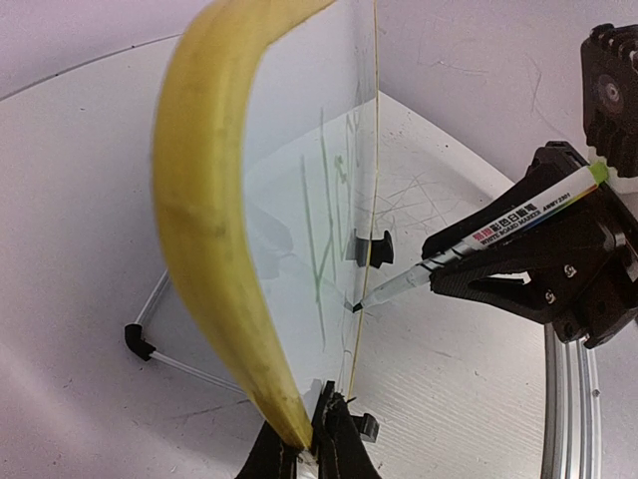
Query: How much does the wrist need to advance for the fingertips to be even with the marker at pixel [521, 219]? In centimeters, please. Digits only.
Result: 5.4
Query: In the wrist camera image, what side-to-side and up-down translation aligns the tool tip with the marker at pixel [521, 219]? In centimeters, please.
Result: right 9.0, up 3.8
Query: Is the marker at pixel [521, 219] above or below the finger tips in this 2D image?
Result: above
